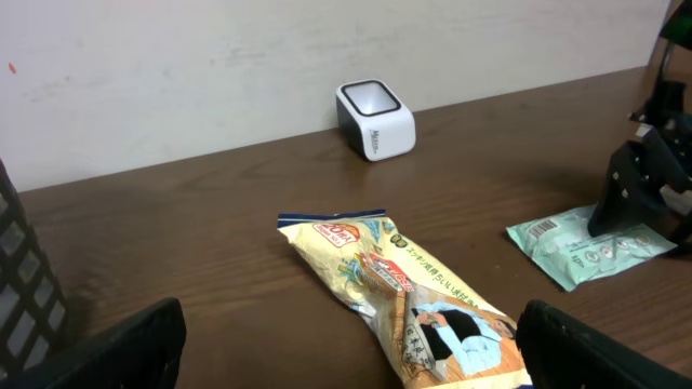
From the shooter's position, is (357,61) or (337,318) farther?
(357,61)

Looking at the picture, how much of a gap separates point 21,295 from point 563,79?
37.22 inches

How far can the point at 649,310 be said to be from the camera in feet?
0.916

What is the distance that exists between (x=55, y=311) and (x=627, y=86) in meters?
0.986

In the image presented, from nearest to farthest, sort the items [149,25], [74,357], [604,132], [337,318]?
[74,357], [337,318], [149,25], [604,132]

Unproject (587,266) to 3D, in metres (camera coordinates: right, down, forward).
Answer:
(0.211, 0.063, 0.307)

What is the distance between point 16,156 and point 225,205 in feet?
1.040

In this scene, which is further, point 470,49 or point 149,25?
point 470,49

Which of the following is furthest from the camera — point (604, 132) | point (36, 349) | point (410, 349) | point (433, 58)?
point (433, 58)

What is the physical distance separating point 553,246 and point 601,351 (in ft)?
0.965

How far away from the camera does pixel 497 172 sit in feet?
1.558

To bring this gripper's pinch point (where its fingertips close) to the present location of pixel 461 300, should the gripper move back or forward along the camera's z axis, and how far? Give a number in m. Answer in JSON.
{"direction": "forward", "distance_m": 0.146}

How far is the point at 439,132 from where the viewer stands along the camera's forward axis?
597 mm

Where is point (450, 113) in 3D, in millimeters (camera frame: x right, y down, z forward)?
(191, -153, 661)

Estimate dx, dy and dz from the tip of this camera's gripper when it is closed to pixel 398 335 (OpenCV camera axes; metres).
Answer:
(0.030, 0.047, 0.106)

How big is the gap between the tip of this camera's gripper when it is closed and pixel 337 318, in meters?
0.209

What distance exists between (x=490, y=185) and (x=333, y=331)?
0.925ft

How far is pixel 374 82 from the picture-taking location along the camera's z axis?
554mm

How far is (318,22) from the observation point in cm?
54.3

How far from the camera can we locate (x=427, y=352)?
188mm

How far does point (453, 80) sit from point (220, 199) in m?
0.489

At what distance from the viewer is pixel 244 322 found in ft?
0.964

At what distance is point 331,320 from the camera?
0.290 m

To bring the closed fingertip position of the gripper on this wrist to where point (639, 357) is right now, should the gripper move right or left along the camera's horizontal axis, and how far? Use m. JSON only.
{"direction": "right", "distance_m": 0.053}

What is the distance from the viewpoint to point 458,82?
2.251 ft

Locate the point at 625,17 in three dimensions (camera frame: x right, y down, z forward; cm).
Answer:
(60.5, -38.8, 76.0)

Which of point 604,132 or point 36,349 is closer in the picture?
point 36,349
